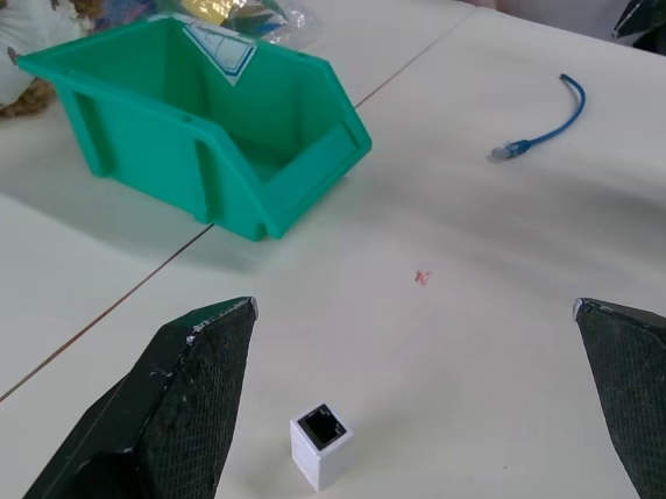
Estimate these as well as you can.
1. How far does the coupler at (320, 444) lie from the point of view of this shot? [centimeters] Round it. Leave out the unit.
18
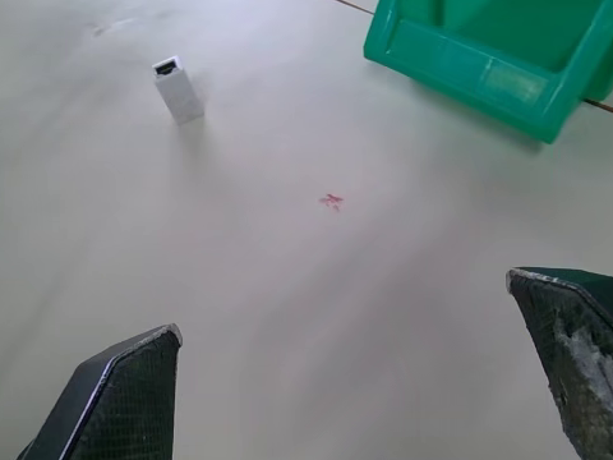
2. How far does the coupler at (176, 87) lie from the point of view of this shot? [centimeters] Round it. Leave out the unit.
30
